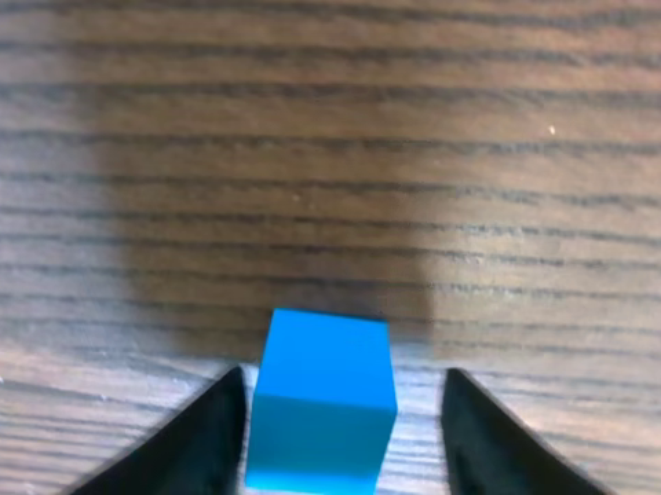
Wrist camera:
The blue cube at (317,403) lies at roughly 8 centimeters from the camera.
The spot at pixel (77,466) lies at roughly 13 centimeters from the camera.
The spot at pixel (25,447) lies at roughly 12 centimeters from the camera.
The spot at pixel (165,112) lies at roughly 9 centimeters from the camera.
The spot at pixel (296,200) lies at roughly 10 centimeters from the camera.
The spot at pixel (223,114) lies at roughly 9 centimeters from the camera.
